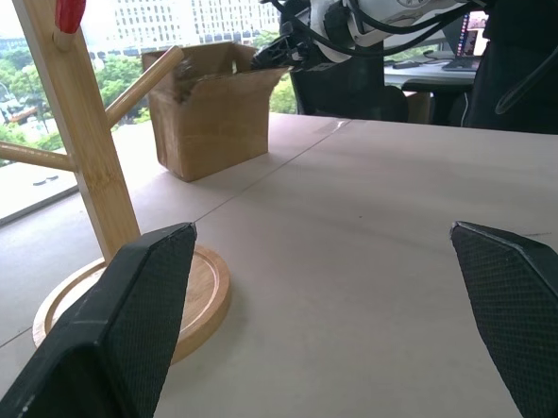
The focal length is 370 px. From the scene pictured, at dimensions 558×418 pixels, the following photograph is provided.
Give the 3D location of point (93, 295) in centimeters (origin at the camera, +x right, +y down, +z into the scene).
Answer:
(-3.2, 1.5, 6.4)

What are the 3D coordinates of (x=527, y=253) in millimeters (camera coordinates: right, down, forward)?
(49, 9, 71)

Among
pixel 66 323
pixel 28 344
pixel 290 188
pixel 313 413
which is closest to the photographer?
pixel 66 323

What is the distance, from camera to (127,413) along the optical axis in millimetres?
63

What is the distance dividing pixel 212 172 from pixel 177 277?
0.41m

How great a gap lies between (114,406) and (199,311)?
0.560 feet

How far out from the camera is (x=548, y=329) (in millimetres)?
63

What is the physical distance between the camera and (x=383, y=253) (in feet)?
0.93

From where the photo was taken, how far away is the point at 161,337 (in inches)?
2.97

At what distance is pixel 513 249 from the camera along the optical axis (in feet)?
0.24

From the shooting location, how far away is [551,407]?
0.06 meters

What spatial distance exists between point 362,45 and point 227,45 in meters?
0.19

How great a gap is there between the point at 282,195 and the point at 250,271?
0.14m

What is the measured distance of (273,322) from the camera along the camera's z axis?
0.23m

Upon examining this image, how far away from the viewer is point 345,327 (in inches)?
8.63

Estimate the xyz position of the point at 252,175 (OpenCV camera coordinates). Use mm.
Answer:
(-33, -42, 471)

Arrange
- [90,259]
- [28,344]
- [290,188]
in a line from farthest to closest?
[290,188] → [90,259] → [28,344]

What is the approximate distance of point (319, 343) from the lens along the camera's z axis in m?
0.21

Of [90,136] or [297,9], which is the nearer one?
[90,136]

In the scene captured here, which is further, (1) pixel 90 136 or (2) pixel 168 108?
(2) pixel 168 108

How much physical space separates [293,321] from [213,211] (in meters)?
0.19

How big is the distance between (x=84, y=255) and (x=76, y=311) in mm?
309

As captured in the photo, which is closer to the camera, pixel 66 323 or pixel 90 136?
pixel 66 323
